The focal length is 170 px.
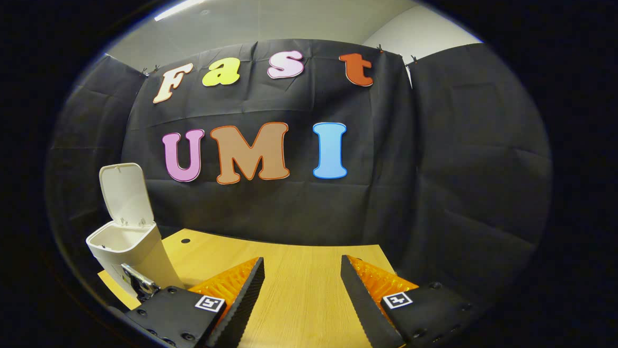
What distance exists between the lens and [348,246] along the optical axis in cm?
83.0

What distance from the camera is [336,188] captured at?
0.844m

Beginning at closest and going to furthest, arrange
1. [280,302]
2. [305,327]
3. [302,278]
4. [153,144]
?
[305,327] → [280,302] → [302,278] → [153,144]

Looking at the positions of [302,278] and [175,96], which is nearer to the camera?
[302,278]

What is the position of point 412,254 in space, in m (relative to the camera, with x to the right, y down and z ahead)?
(0.608, 0.491, 0.766)

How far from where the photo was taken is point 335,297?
43.0cm

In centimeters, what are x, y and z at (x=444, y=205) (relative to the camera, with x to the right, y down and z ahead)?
(66.1, 13.8, 64.6)

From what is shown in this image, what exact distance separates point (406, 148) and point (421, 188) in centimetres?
25.0

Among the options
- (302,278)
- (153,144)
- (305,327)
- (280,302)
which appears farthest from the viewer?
(153,144)

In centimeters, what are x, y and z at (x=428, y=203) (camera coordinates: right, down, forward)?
(62.3, 14.6, 74.0)

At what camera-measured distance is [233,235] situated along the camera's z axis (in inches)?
32.64

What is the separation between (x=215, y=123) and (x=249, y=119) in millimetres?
195

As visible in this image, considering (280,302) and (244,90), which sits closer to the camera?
(280,302)

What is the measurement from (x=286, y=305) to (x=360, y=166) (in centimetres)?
74.9

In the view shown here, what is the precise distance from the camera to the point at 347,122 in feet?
2.787

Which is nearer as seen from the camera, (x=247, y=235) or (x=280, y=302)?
(x=280, y=302)

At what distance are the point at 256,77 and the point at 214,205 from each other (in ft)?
2.769

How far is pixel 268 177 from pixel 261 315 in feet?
2.201

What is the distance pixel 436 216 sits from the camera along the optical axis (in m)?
0.681

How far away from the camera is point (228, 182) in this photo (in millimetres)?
815

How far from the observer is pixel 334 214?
2.776 ft

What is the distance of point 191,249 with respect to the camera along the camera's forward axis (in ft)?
2.100

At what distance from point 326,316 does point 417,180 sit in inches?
33.24
